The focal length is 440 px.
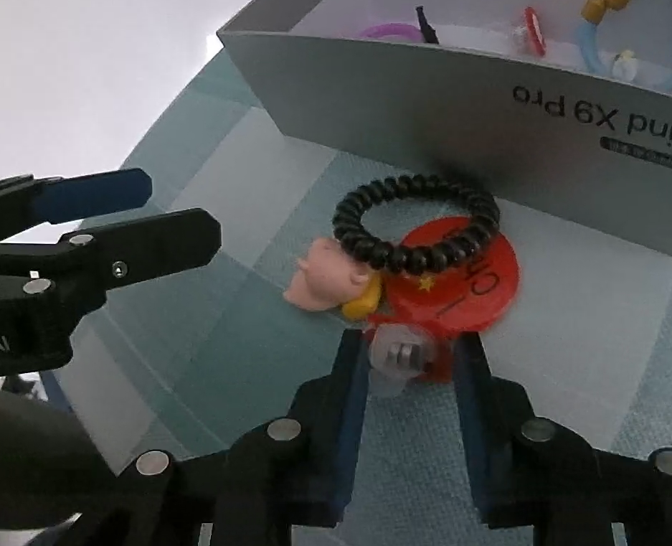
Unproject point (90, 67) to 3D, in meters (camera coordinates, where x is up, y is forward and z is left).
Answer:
(0.422, 0.790, 0.563)

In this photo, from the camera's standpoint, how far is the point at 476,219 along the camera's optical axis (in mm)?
132

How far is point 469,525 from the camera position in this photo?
0.104 metres

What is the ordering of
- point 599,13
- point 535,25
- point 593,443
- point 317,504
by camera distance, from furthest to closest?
1. point 535,25
2. point 599,13
3. point 593,443
4. point 317,504

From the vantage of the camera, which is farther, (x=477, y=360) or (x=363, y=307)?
(x=363, y=307)

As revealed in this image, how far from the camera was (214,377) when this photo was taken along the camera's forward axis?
16.1 centimetres

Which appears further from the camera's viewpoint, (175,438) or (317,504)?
(175,438)

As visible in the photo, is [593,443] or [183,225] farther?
[183,225]

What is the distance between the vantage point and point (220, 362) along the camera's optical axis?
0.163m

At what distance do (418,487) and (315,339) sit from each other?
2.37 inches

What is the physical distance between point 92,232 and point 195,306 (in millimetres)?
72

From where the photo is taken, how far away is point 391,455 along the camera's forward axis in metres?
0.123

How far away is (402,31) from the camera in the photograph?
7.81 inches

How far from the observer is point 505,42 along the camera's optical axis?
0.175 metres

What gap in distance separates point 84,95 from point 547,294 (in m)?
1.013

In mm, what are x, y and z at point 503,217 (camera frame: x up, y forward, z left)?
(18, 141, -56)

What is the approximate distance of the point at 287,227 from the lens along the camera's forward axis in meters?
0.179

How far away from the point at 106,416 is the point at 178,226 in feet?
0.349

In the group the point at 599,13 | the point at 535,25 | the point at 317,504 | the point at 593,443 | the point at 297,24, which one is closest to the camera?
the point at 317,504

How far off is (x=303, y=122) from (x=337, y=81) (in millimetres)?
46

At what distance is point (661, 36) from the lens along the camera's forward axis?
0.402 feet

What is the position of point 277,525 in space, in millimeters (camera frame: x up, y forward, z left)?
(-39, 61, 10)

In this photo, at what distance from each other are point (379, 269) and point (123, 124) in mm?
1001
